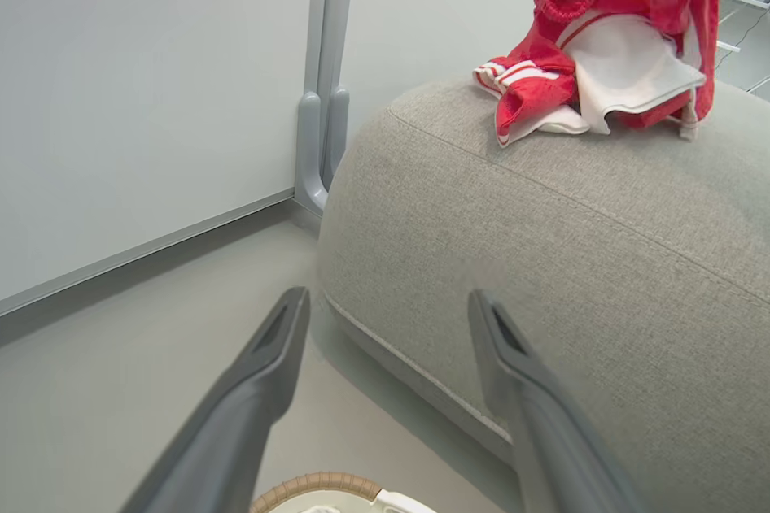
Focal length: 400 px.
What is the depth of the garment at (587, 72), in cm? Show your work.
Physical span ≈ 18.7 cm
Edges: (474, 72), (712, 72)
Span in pixels = 712 - 474 = 238 px
Distance from the camera = focal length * physical span / span in pixels = 400 * 18.7 / 238 = 31.4 cm
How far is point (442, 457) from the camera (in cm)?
45.7
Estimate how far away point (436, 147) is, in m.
0.33
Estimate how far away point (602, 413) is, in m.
0.29
